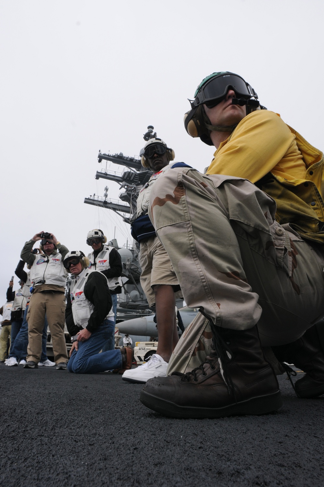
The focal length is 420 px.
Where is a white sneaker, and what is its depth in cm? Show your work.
Pixel: (147, 370)
Opposite edges: (123, 380), (167, 362)
Apparent span = sqrt((167 - 123)**2 + (380 - 362)**2) = 48 px
Real span ~ 28.6 cm
Distance from the camera = focal length * real span / apparent span = 420 * 28.6 / 48 = 250.2 cm
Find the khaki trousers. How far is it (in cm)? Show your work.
Pixel: (53, 321)
Opposite edges: (37, 362), (47, 292)
Apparent span = sqrt((47 - 37)**2 + (362 - 292)**2) = 71 px
Real span ~ 84.9 cm
Distance from the camera = focal length * real span / apparent span = 420 * 84.9 / 71 = 502.2 cm
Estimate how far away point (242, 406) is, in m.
1.545
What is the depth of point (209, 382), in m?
1.563
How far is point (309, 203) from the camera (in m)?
1.876
